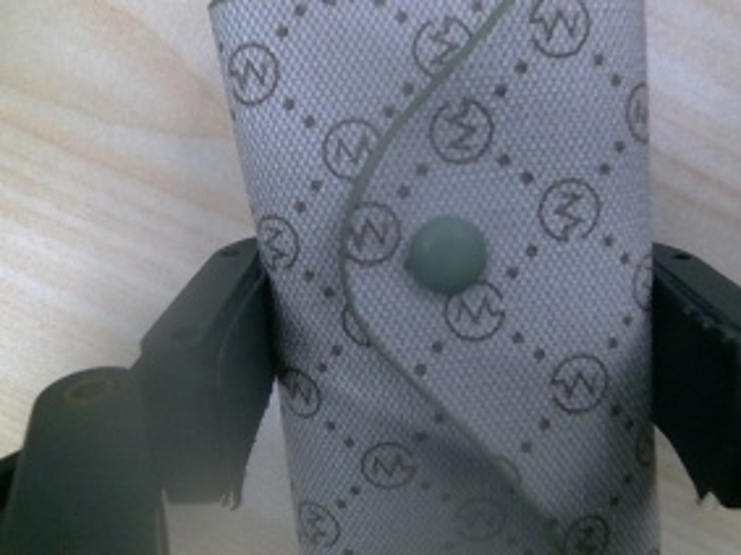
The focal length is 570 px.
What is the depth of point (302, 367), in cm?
7.9
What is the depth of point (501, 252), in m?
0.071
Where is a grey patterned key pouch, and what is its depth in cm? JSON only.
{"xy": [433, 82], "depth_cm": 6.8}
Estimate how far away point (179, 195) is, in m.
0.111
